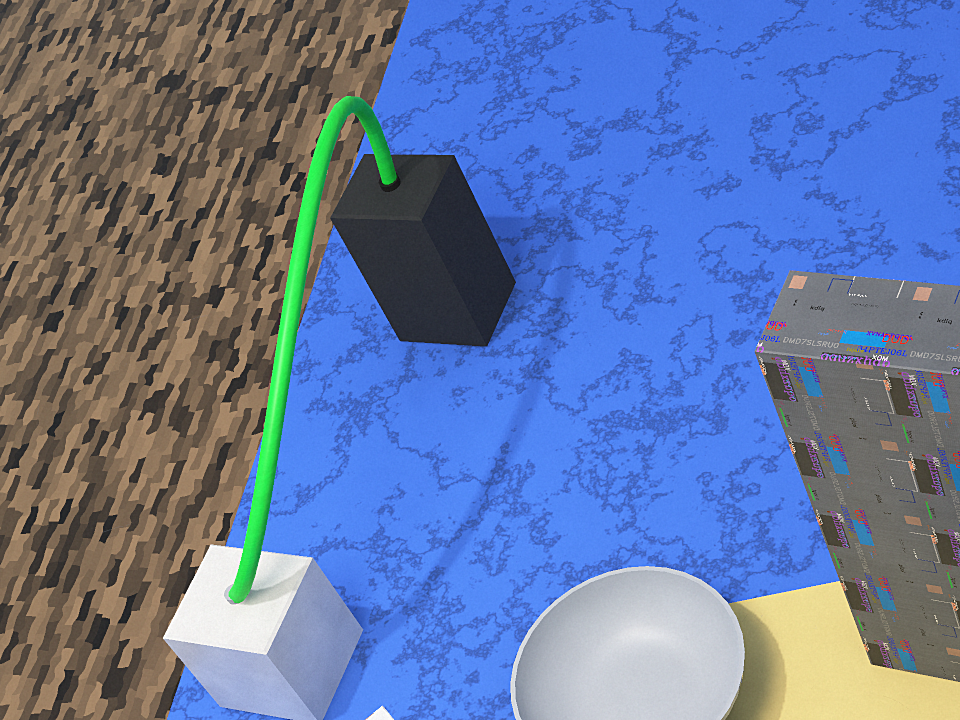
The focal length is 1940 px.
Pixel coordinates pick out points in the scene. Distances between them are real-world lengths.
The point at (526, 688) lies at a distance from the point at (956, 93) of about 0.57 metres.
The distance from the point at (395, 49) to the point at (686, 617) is 0.71 metres.
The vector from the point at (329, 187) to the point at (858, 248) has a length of 1.69 metres.
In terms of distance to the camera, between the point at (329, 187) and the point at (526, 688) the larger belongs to the point at (329, 187).
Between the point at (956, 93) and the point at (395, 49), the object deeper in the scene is the point at (395, 49).
